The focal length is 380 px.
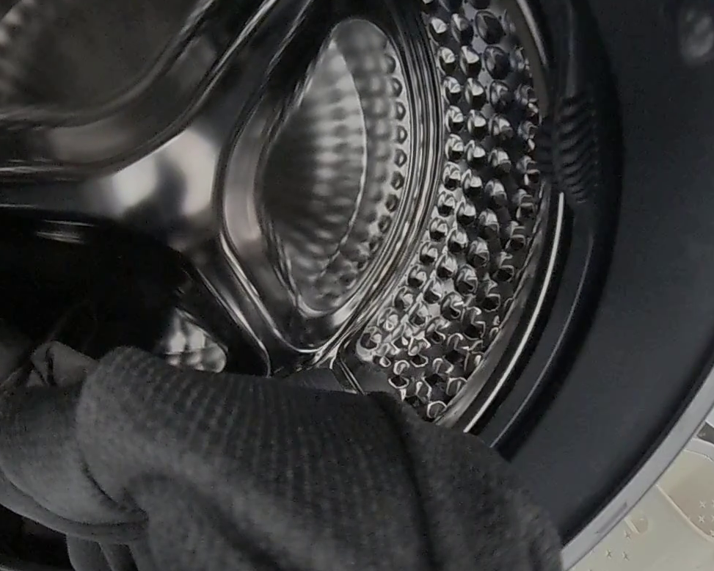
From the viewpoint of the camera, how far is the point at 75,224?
0.237 meters

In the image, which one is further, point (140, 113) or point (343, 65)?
point (343, 65)

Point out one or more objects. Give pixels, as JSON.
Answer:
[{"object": "drum", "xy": [108, 39]}]

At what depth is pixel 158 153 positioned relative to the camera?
234 millimetres

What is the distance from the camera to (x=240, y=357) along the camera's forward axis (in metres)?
0.394

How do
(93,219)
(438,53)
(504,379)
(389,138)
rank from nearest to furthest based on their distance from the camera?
(504,379)
(93,219)
(438,53)
(389,138)

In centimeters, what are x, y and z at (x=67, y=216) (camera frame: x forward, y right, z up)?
(23.1, -21.1, 4.5)

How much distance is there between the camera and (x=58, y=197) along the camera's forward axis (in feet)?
0.725

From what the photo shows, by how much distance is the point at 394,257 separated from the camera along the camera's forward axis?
40.6 cm

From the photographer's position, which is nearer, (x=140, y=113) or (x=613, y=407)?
(x=613, y=407)

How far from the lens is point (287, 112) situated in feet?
0.927

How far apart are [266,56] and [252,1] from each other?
0.043 metres

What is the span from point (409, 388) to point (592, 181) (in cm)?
28.9

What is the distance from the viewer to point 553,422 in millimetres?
151

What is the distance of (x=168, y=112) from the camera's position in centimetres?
22.4

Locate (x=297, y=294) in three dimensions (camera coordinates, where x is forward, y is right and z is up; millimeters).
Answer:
(382, -60, -10)

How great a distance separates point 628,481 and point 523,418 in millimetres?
56

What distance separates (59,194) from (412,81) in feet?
1.050
